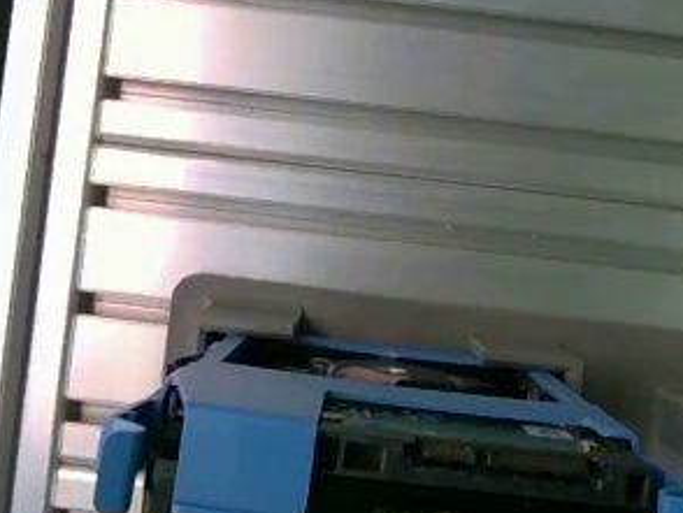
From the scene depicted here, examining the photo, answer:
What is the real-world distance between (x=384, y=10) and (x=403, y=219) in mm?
77

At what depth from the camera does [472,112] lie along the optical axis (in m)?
0.33

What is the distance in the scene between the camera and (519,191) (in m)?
0.34

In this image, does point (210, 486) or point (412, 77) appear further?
point (412, 77)

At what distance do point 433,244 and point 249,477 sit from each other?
171mm

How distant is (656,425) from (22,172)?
0.805 ft

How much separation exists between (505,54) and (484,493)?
0.637ft

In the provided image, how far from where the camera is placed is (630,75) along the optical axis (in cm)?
33.2

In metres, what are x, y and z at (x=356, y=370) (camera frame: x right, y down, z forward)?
(0.005, 0.033, 0.271)

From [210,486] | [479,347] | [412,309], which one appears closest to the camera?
[210,486]

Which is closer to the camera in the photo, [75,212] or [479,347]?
[479,347]

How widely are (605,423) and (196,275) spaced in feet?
0.56

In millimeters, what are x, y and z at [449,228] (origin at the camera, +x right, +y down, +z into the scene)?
(40, -11, 337)

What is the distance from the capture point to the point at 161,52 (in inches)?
13.24

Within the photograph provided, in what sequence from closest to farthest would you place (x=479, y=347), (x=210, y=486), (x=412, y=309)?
(x=210, y=486) → (x=479, y=347) → (x=412, y=309)

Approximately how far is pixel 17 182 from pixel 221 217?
7.6cm

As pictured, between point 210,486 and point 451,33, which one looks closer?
point 210,486

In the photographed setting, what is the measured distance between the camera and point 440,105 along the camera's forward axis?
33.4 cm

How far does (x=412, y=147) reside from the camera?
33.6 cm

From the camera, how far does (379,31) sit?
0.33m

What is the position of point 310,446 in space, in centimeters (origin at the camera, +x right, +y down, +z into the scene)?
(-0.6, 3.6, 18.1)

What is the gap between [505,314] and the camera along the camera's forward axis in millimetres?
335

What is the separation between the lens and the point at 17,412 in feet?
1.15
